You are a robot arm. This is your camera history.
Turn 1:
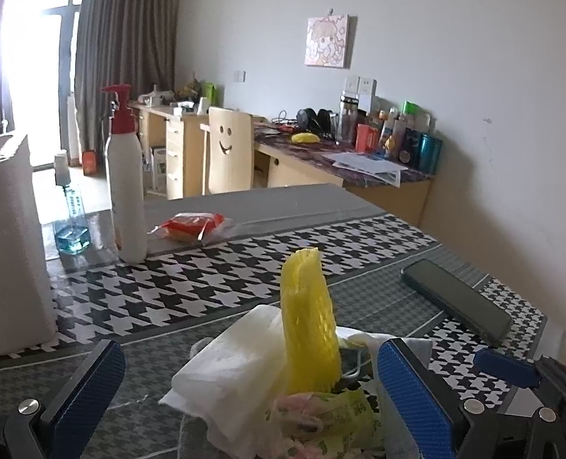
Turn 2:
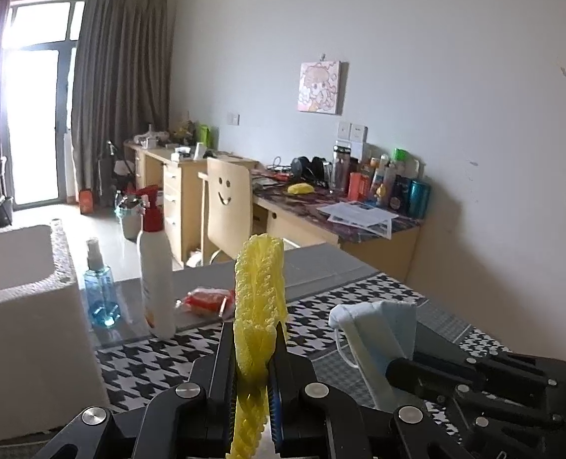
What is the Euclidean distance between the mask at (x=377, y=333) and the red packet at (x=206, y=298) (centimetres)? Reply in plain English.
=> The actual distance between the mask at (x=377, y=333) and the red packet at (x=206, y=298) is close to 31.9 centimeters.
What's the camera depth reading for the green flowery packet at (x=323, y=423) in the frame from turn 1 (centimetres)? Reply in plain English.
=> The z-distance from the camera to the green flowery packet at (x=323, y=423) in the frame from turn 1 is 14.4 centimeters.
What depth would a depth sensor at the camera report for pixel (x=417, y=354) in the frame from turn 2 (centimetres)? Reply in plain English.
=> The range from the camera to pixel (x=417, y=354) in the frame from turn 2 is 16.6 centimeters.
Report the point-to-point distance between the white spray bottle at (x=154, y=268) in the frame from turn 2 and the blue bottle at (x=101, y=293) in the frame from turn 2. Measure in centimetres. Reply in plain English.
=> Going straight from the white spray bottle at (x=154, y=268) in the frame from turn 2 to the blue bottle at (x=101, y=293) in the frame from turn 2 covers 9.7 centimeters.
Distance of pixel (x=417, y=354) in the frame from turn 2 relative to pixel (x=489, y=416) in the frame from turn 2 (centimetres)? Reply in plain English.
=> Going straight from pixel (x=489, y=416) in the frame from turn 2 to pixel (x=417, y=354) in the frame from turn 2 covers 6.7 centimeters.
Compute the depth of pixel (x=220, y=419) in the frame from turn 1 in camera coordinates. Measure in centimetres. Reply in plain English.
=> Pixel (x=220, y=419) in the frame from turn 1 lies at roughly 13.1 centimeters from the camera.
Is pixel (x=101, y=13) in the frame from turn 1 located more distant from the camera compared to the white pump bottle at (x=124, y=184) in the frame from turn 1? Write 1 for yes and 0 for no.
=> 1
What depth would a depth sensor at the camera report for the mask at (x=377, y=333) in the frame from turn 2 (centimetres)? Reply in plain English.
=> The range from the camera to the mask at (x=377, y=333) in the frame from turn 2 is 16.6 centimeters.
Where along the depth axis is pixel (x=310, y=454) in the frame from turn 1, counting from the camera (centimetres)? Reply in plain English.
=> By my estimate, pixel (x=310, y=454) in the frame from turn 1 is 13.3 centimeters from the camera.
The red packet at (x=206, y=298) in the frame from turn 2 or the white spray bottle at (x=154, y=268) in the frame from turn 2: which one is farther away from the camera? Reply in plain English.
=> Between the red packet at (x=206, y=298) in the frame from turn 2 and the white spray bottle at (x=154, y=268) in the frame from turn 2, the more distant from the lens is the red packet.
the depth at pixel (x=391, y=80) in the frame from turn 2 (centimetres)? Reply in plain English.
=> Seen from the camera, pixel (x=391, y=80) in the frame from turn 2 lies at a depth of 123.2 centimeters.
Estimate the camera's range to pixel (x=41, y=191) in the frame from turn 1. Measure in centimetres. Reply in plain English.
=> The z-distance from the camera to pixel (x=41, y=191) in the frame from turn 1 is 226.1 centimeters.
